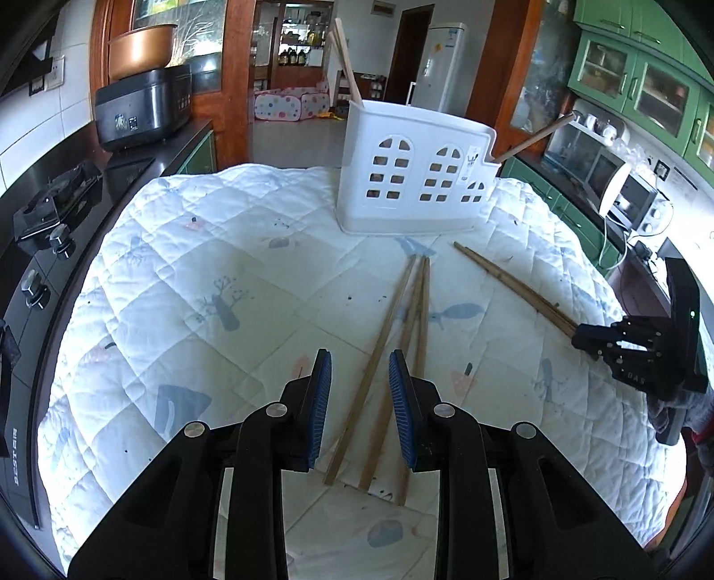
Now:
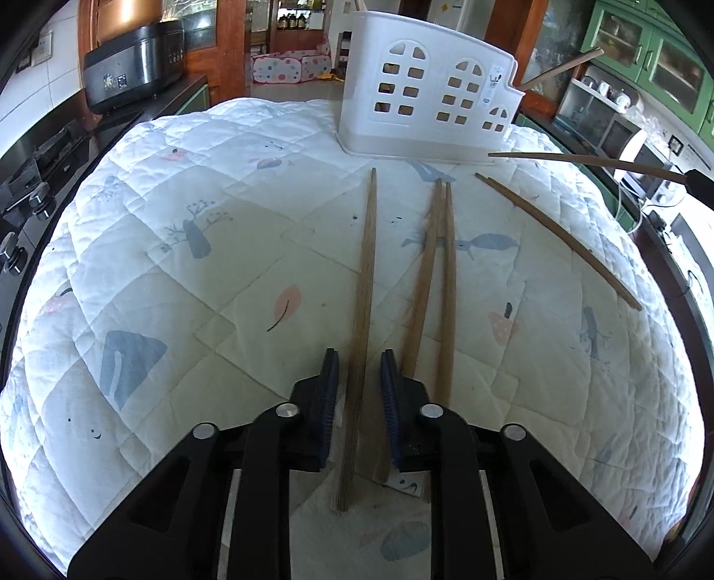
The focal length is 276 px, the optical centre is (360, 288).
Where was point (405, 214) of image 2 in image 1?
[390, 293]
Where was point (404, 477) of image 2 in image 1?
[384, 488]
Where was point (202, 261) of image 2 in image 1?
[233, 333]
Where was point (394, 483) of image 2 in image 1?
[376, 492]
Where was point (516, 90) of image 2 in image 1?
[492, 164]
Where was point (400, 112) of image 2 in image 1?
[389, 196]
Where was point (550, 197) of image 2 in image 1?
[524, 255]
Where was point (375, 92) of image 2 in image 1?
[367, 181]
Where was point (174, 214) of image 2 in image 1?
[202, 288]
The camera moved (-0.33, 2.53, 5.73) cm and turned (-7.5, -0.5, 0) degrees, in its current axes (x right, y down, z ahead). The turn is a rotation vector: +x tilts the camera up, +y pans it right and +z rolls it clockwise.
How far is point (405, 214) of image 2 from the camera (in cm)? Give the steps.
In image 1: (390, 293)
Lens distortion: small
With the camera's turn undone = (390, 293) rotated by (7.5, 0.5, 0) degrees = (393, 257)
Shift in y = 257 - 214 = 43 px
Pixels from centre = 257 - 288 = -31 px
Depth = (focal length · move down - pixels from centre · move ahead) / shift = (276 · 2.53 - (-31) · 5.73) / 43 = (698.28 - (-177.63)) / 43 = 875.91 / 43 = 20.4 cm
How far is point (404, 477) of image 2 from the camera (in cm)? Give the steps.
In image 1: (384, 488)
Lens distortion: too large to triangulate
Depth by eye ≈ 9.9 cm
